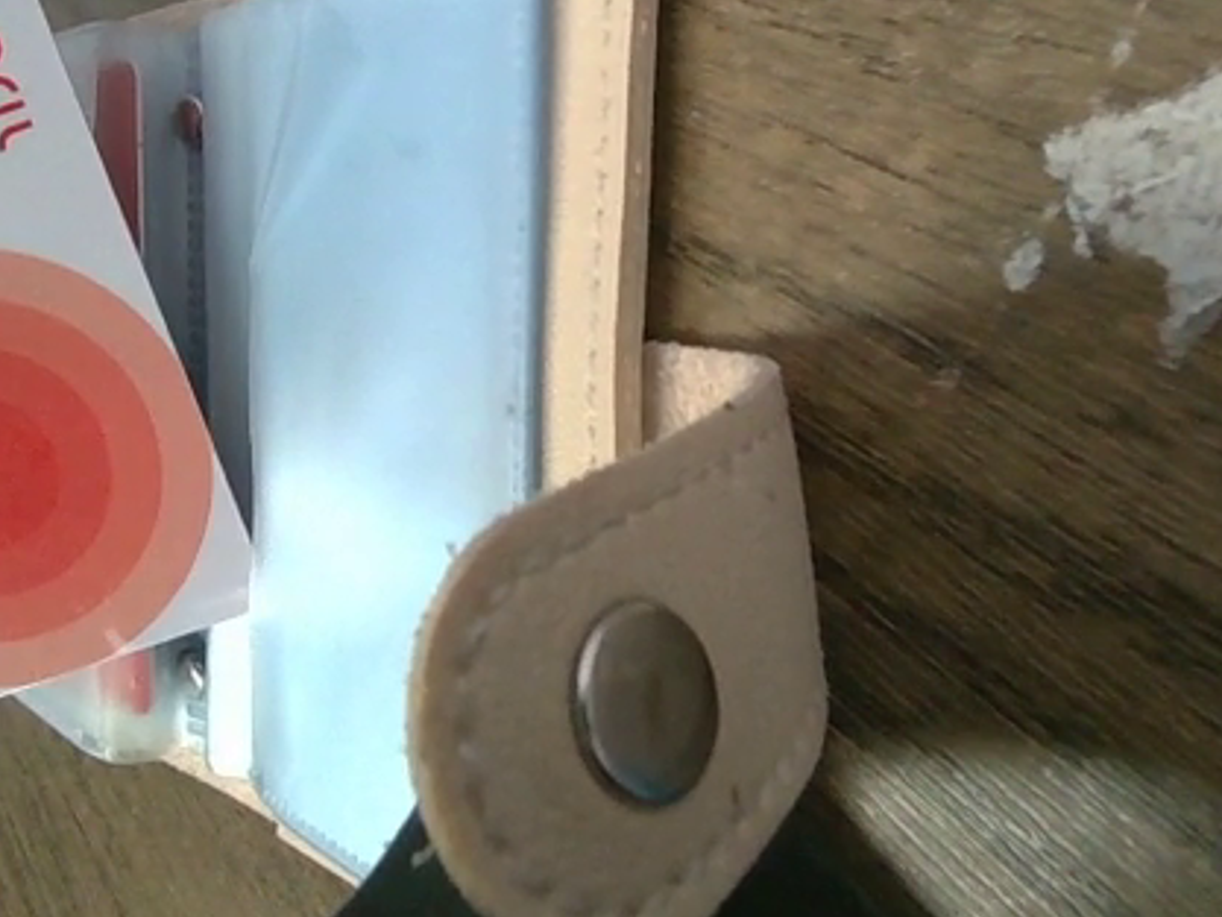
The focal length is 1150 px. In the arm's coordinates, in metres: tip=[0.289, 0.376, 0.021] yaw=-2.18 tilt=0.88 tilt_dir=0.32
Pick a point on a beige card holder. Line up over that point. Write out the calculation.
Beige card holder: pixel (669, 502)
Where the gripper would land: (654, 709)
Offset right in the picture ≈ 0.020 m
Offset up in the picture ≈ 0.022 m
Picture right, in the arm's axes = (cos(yaw), sin(yaw)) = (cos(-2.18), sin(-2.18)) = (-0.572, -0.820)
Picture up, in the arm's axes = (-sin(yaw), cos(yaw)) = (0.820, -0.572)
Move = offset right × picture right + offset up × picture up = 0.020 × (-0.572, -0.820) + 0.022 × (0.820, -0.572) = (0.007, -0.029) m
Goal = tip + move = (0.289, 0.376) + (0.007, -0.029) = (0.296, 0.347) m
Distance to move = √(0.007² + (-0.029)²) = 0.030 m
Lined up to begin with (within 0.02 m)? 0.030 ≥ 0.02, so no
